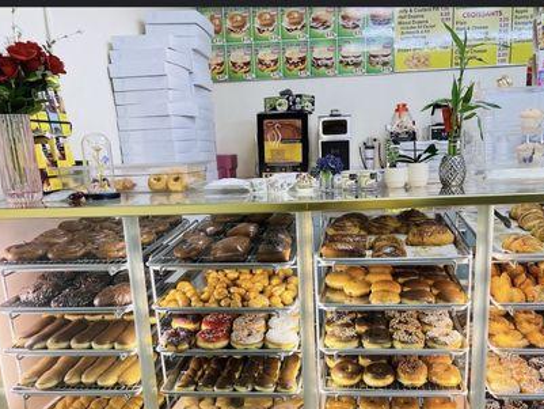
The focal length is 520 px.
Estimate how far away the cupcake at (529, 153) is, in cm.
253.9
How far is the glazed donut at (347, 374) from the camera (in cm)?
248.5
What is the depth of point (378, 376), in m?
2.46
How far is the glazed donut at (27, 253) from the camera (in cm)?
239.6
